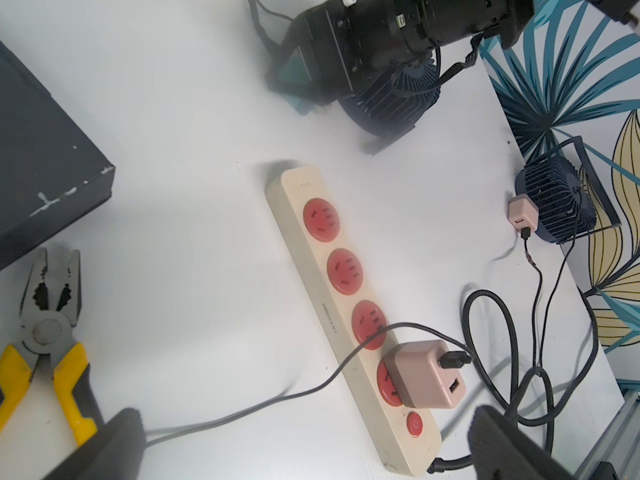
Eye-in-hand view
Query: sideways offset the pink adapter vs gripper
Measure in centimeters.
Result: 8.6 centimetres to the right
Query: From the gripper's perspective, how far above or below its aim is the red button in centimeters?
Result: 16.4 centimetres down
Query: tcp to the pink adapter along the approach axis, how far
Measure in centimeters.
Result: 10.9 centimetres
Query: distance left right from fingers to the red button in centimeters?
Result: 8.7 centimetres to the right
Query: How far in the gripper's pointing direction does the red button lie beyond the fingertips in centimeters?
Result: 11.2 centimetres
